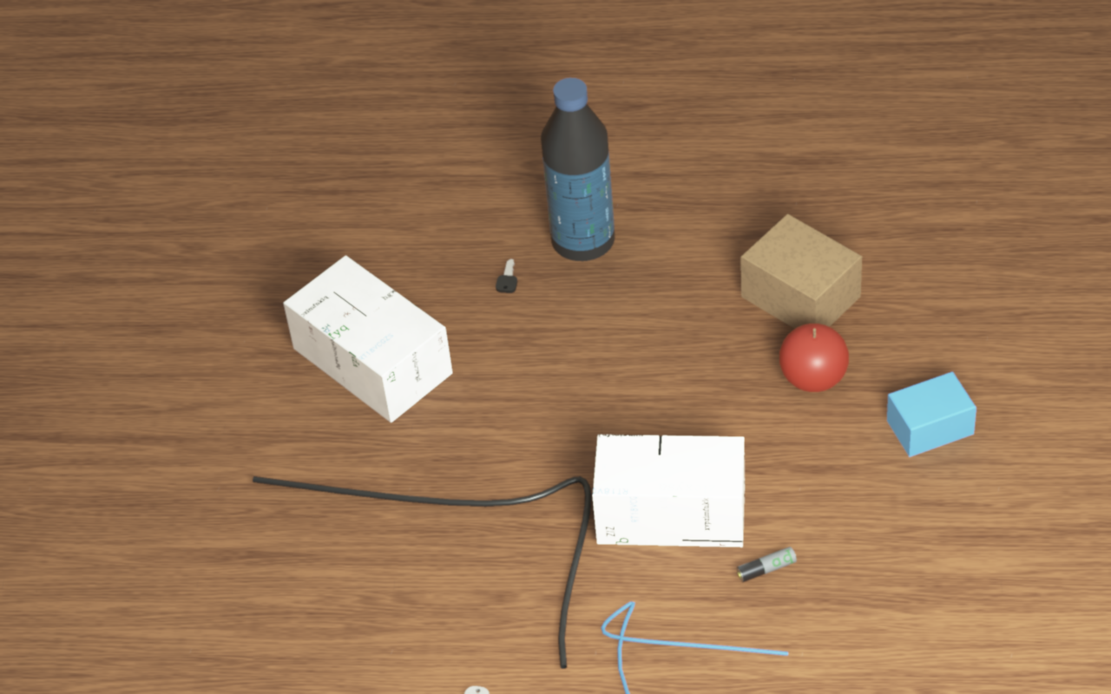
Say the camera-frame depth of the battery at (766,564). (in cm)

Maybe 213 cm.

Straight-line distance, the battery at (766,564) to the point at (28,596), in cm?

My estimate is 64 cm.

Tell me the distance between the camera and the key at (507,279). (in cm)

Roughly 238 cm.

